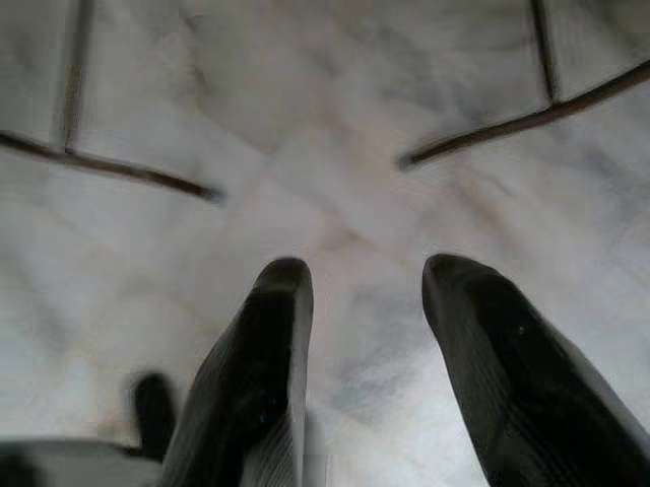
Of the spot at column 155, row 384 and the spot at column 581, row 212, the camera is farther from the spot at column 581, row 212.
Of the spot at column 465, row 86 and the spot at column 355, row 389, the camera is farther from the spot at column 465, row 86.
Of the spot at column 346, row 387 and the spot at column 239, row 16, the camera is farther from the spot at column 239, row 16.
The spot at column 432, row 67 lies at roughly 80.6cm from the camera.
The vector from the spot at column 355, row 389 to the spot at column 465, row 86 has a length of 59.9cm.
